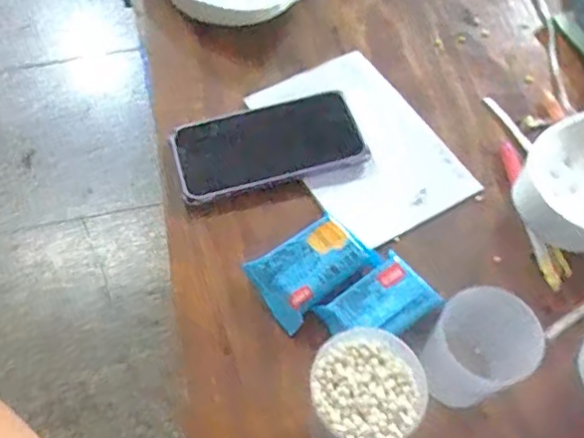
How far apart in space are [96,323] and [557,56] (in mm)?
1154

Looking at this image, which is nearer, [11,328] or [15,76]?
[11,328]

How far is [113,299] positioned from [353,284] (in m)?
1.08

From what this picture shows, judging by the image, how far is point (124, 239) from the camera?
4.821ft

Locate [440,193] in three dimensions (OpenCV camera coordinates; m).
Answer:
(0.124, -0.021, 0.496)

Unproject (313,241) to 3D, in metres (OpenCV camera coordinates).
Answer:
(0.017, 0.017, 0.448)

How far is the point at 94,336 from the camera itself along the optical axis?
1.36m

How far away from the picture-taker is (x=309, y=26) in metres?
0.59

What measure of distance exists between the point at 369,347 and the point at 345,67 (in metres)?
0.31

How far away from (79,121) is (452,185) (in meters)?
1.46

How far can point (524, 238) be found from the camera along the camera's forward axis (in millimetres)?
480

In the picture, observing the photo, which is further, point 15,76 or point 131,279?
point 15,76

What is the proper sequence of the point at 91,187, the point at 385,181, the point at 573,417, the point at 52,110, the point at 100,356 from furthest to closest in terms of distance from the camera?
1. the point at 52,110
2. the point at 91,187
3. the point at 100,356
4. the point at 385,181
5. the point at 573,417

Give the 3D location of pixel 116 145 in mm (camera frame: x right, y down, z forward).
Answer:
(-489, -204, 1625)

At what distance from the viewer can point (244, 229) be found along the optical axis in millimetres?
471

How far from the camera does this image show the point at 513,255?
1.550 feet

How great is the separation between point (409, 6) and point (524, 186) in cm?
25.7

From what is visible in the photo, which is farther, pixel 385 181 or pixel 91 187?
pixel 91 187

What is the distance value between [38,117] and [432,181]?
1525mm

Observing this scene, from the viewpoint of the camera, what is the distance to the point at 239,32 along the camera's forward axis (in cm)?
57.5

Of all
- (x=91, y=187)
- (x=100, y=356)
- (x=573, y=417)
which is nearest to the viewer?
(x=573, y=417)

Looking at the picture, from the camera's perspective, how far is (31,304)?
55.12 inches

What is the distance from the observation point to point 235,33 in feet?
1.88
